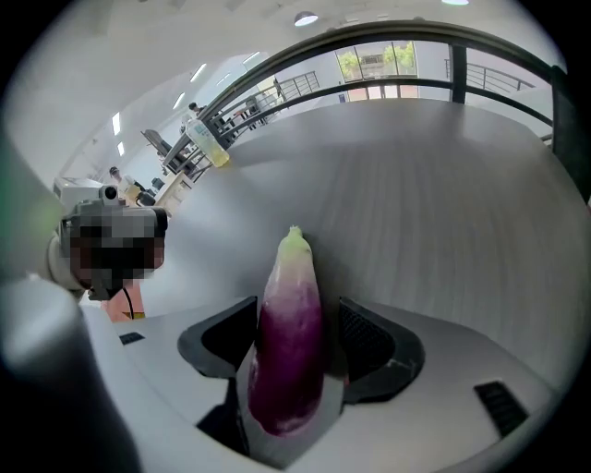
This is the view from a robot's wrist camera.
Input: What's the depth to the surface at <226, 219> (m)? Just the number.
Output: 0.229
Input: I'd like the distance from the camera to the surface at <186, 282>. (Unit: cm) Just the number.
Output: 18.7
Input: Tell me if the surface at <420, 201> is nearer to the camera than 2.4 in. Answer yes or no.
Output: No
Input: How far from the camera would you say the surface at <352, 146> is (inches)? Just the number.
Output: 8.0
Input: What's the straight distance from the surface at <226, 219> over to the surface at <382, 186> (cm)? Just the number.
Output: 24.1
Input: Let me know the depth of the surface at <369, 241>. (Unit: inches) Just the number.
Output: 4.6
